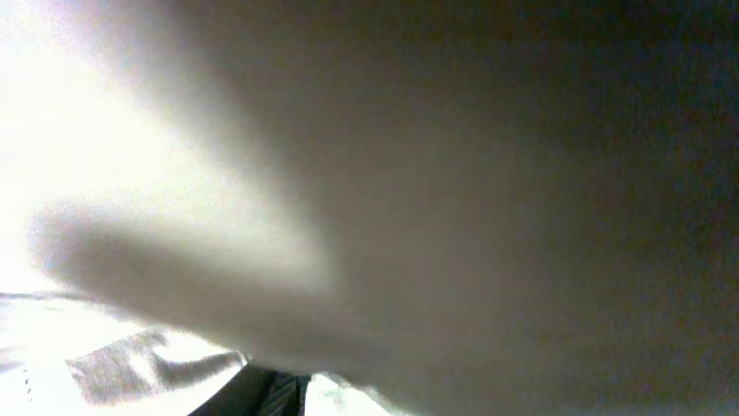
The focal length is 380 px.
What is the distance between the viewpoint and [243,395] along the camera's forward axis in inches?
2.32

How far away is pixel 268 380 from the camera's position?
6.4 centimetres
